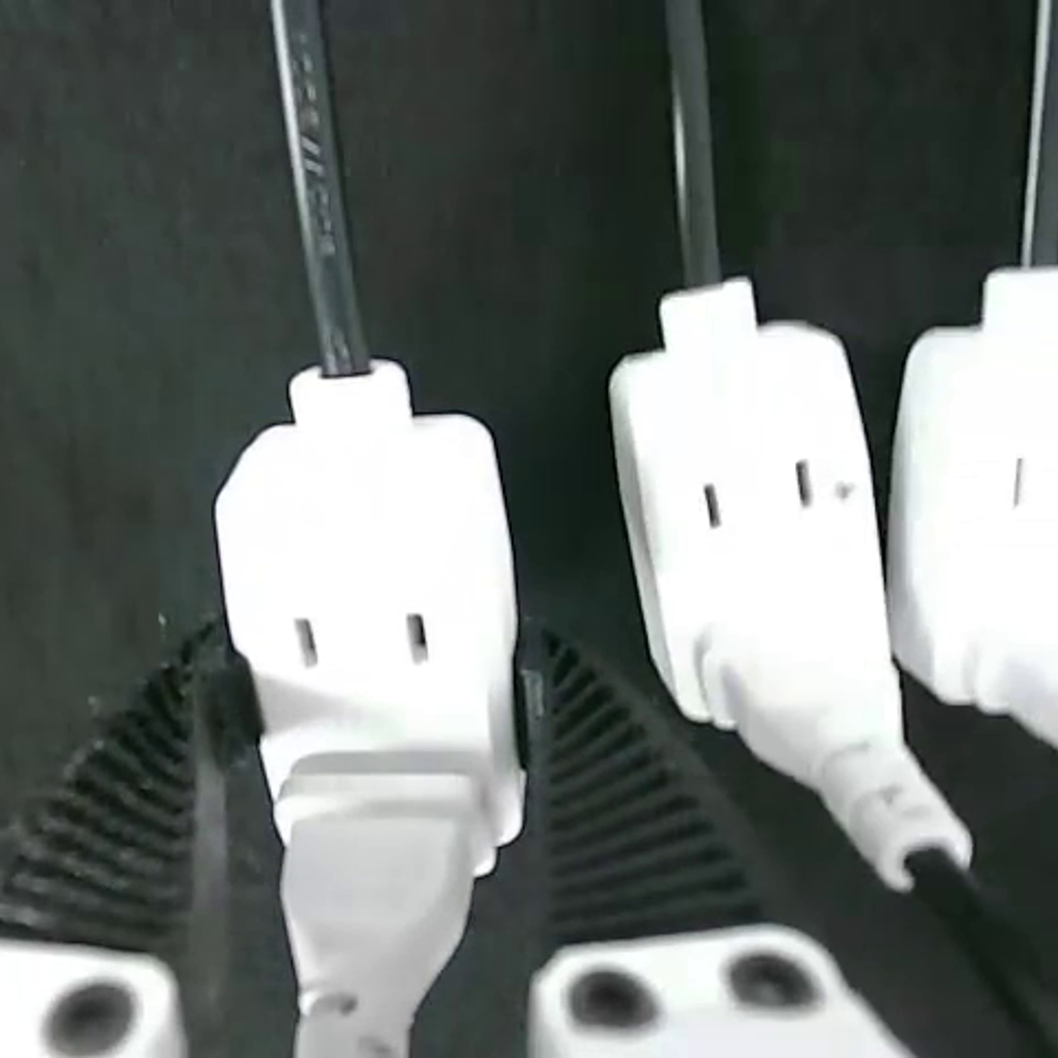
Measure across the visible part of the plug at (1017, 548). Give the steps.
True size ≈ 5.7 cm
Endpoints: (1017, 270), (1017, 717)
Size in pixels = 717 - 270 = 447 px
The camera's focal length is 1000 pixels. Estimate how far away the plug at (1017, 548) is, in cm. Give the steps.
Distance = focal length × true size / size in pixels = 1000 × 5.7 / 447 = 12.8 cm
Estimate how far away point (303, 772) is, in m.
0.12
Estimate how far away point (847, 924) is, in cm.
16.9
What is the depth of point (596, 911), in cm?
8.4
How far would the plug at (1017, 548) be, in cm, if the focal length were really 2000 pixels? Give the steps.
Distance = focal length × true size / size in pixels = 2000 × 5.7 / 447 = 25.5 cm
